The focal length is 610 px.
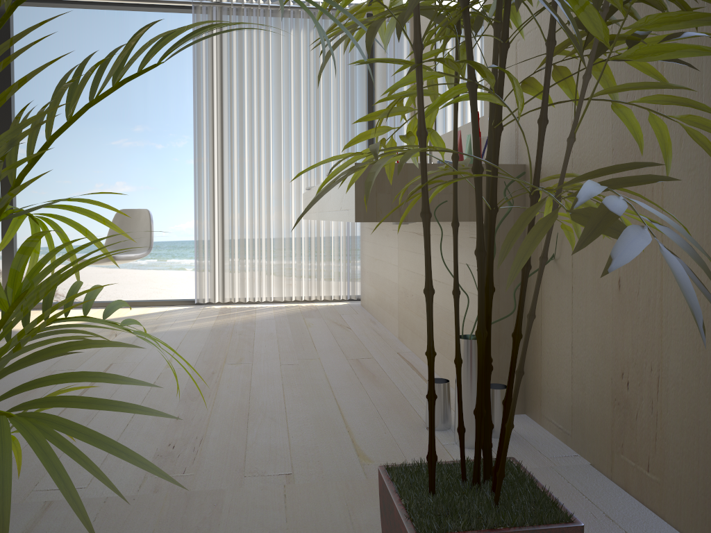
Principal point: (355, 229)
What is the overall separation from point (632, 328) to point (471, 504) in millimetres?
784

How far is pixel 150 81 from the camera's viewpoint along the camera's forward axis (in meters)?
14.0

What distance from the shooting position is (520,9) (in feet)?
6.30

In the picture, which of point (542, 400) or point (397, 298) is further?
point (397, 298)

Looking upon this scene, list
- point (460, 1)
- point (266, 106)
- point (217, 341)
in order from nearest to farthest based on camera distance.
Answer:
1. point (460, 1)
2. point (217, 341)
3. point (266, 106)

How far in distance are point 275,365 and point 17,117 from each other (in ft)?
6.91

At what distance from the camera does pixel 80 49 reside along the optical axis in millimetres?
13519

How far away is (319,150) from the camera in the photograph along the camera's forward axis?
4.26 meters

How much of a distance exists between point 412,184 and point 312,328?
1738mm

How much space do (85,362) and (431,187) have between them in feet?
5.65

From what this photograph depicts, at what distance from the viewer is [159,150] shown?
1409 centimetres

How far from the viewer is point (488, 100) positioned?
2.53 feet

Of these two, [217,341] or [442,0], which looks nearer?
[442,0]

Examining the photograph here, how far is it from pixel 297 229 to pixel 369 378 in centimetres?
209

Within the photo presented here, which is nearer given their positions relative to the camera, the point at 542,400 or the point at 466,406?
the point at 466,406

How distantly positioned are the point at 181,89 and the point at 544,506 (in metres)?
14.5

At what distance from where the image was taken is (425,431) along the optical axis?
176cm

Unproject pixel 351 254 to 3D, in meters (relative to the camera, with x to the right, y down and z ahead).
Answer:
(-0.03, 0.18, 4.36)

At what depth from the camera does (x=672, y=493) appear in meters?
1.22

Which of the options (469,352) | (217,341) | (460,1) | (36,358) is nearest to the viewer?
(36,358)

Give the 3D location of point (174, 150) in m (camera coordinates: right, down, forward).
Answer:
(-4.17, -1.83, 14.16)

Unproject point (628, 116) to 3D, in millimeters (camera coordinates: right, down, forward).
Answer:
(368, -153, 827)

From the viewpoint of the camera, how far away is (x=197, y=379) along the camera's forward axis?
2.33 meters
